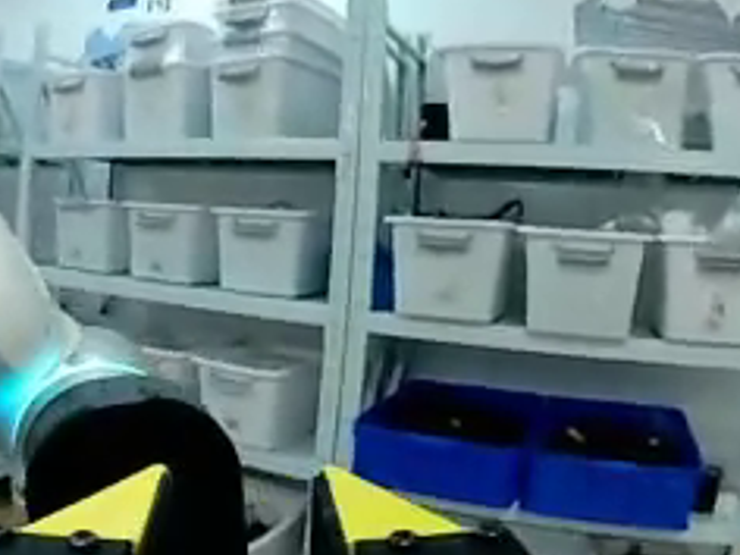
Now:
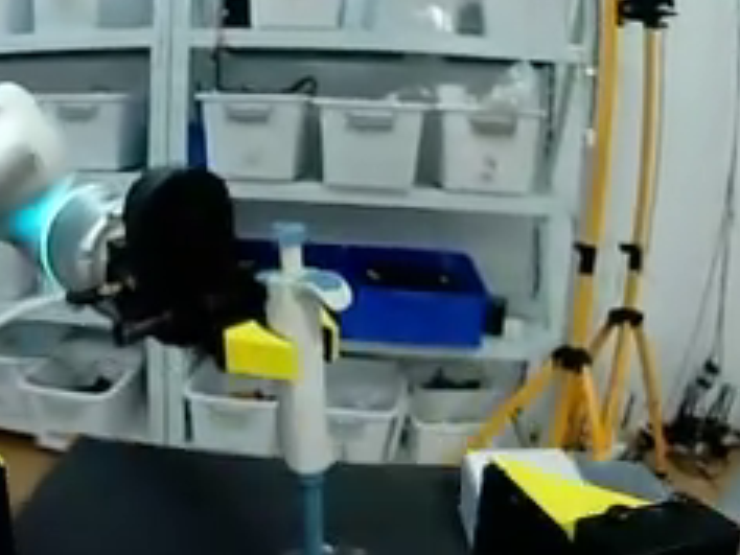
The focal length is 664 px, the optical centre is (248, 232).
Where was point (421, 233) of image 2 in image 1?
[635, 387]
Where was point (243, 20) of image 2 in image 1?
[441, 131]
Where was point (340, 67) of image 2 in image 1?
[550, 189]
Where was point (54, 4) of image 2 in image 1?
[234, 107]
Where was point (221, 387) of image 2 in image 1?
hidden
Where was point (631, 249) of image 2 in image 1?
out of view
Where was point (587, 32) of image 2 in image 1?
out of view
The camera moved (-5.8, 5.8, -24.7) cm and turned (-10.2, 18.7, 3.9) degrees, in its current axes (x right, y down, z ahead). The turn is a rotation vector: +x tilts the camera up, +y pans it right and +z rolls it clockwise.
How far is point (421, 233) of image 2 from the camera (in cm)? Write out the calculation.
Same point in image 1: (635, 387)
Lens distortion: too large to triangulate
Depth ≈ 229.2 cm
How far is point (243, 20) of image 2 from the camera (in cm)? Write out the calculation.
Same point in image 1: (441, 131)
Lens distortion: too large to triangulate
Depth ≈ 194.7 cm
